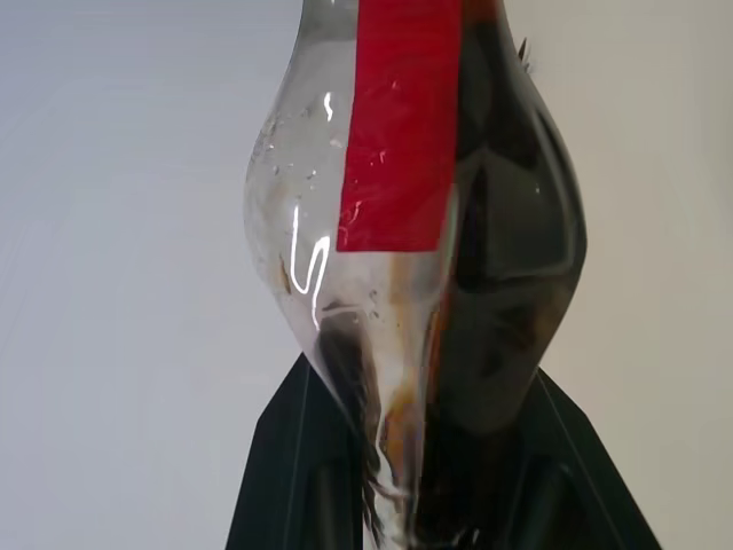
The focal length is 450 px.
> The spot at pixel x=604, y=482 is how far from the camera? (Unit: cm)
6.2 centimetres
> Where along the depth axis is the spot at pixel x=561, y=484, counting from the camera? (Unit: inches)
2.5 inches
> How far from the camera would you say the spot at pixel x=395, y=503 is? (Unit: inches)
2.7 inches
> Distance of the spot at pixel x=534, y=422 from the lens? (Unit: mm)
70 millimetres
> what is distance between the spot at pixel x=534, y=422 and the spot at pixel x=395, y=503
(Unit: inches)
1.0 inches
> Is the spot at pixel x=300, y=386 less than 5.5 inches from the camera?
Yes
